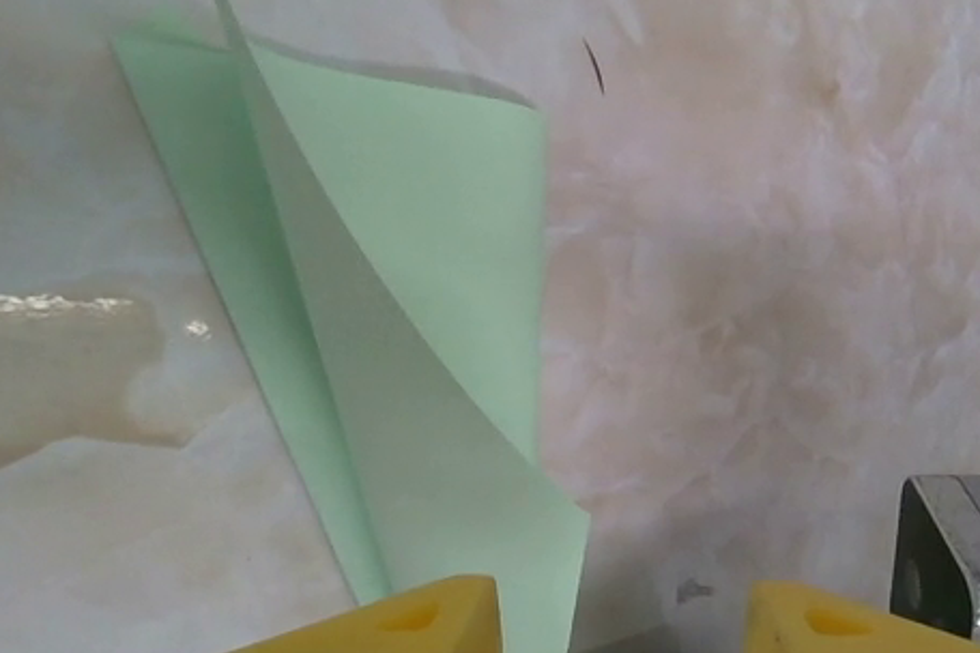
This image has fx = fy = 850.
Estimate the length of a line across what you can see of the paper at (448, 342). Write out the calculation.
Actual size ~ 6.1 cm
Edges: (277, 419), (541, 302)
Apparent size = sqrt((541 - 277)**2 + (419 - 302)**2) = 289 px
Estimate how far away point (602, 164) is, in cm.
20.0
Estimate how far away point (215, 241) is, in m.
0.142
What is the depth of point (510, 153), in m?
0.182
